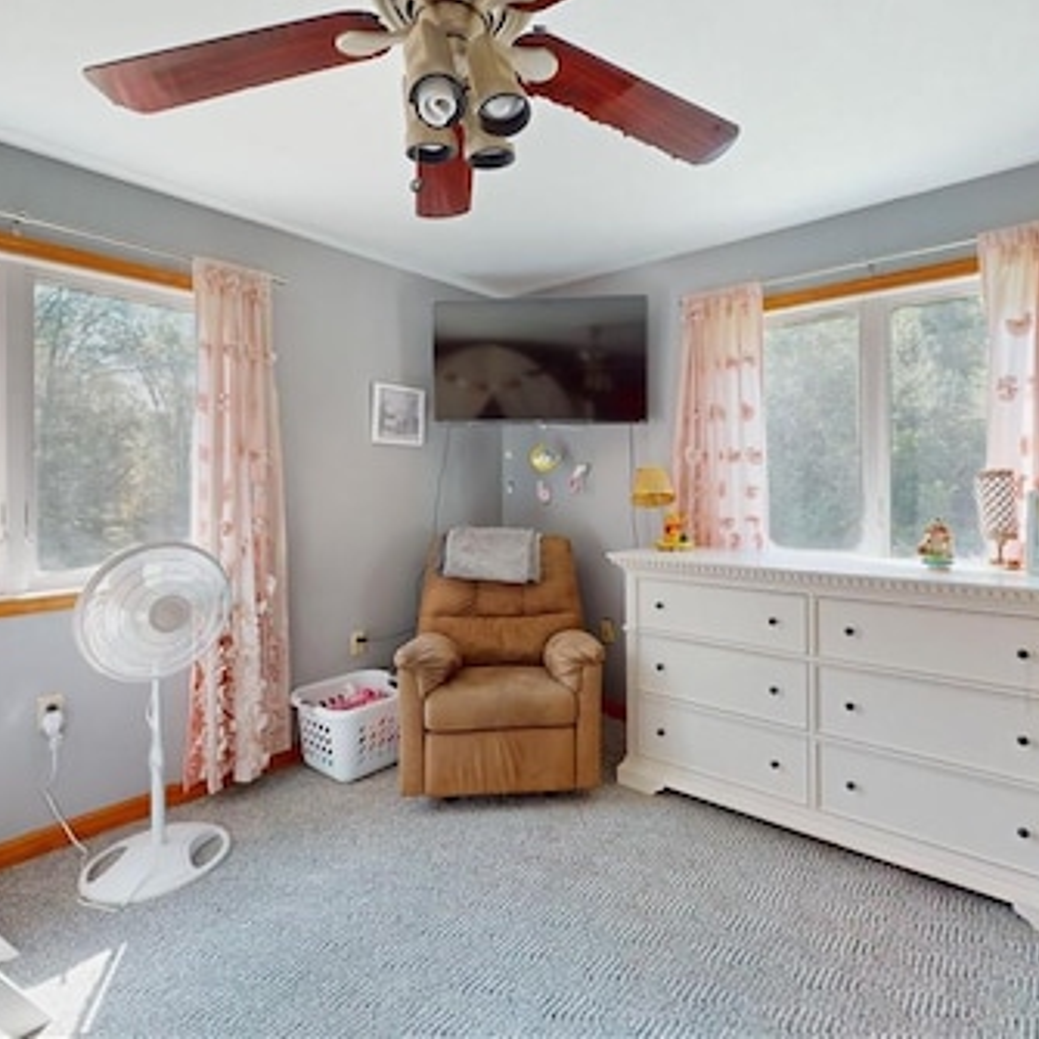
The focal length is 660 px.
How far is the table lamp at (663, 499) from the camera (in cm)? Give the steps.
Endpoints: (644, 465), (673, 550)
True size ≈ 39.0 cm
Size in pixels = √((673 − 644)² + (550 − 465)²) = 90 px
Depth = focal length × true size / size in pixels = 660 × 39.0 / 90 = 286.0 cm
